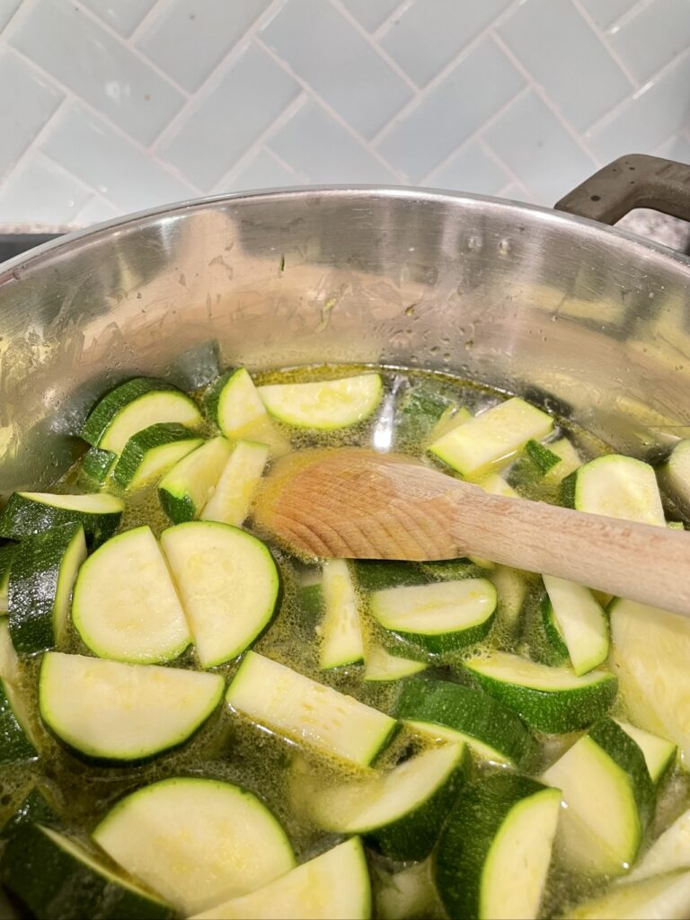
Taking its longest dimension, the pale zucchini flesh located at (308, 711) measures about 4 centimetres.
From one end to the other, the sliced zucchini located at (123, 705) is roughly 5 centimetres.
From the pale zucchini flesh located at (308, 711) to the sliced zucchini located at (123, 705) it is 5 centimetres.
